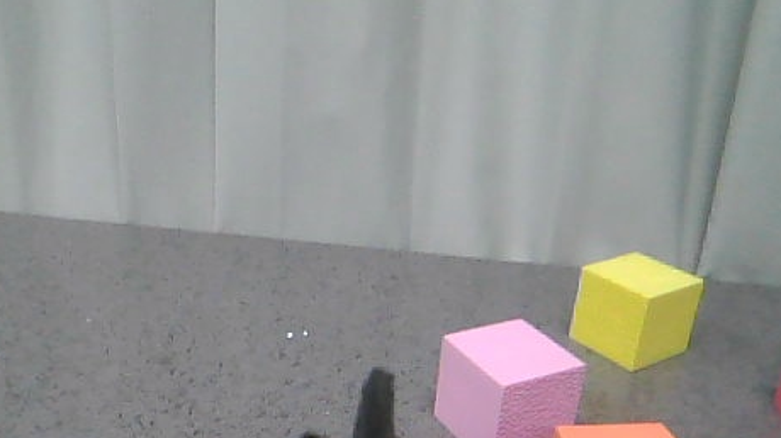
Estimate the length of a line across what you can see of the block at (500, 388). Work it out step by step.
Physical size ≈ 8.2 cm
Edge pixels: (457, 437), (546, 337)
Size in pixels = sqrt((546 - 457)^2 + (437 - 337)^2) = 134 px
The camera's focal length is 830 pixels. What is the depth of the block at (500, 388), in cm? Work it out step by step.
Distance from the camera = focal length * physical size / size in pixels = 830 * 8.2 / 134 = 50.8 cm
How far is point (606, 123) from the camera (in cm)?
71.0
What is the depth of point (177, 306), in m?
0.65
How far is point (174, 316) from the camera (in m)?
0.63
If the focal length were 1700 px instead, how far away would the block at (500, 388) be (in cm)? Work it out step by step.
Distance from the camera = focal length * physical size / size in pixels = 1700 * 8.2 / 134 = 104.0 cm
